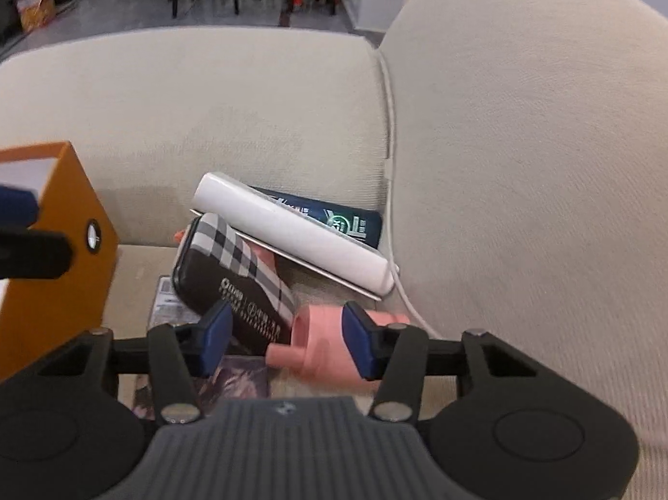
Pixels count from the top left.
What's the span of the white tube at (294,235) along its longest direction?
a: 23.2 centimetres
b: 32.9 centimetres
c: 16.4 centimetres
d: 11.5 centimetres
-> c: 16.4 centimetres
is the white tube at (294,235) thinner than 5 centimetres across
a: No
b: Yes
-> b: Yes
Could you work out the distance between the picture card box at (241,380) and the pink bottle at (323,342)?
a: 6.4 centimetres
b: 3.6 centimetres
-> a: 6.4 centimetres
If I'm looking through this camera, how far away is the black checked case at (236,269)?
a: 22.8 centimetres
b: 10.9 centimetres
-> a: 22.8 centimetres
How far off is the picture card box at (241,380) from whoever took this picture?
a: 37.0 centimetres
b: 22.8 centimetres
-> b: 22.8 centimetres
If I drew a straight line from the black checked case at (236,269) to the orange box at (56,309), how long would it be?
a: 37.9 centimetres
b: 22.1 centimetres
c: 13.0 centimetres
-> c: 13.0 centimetres
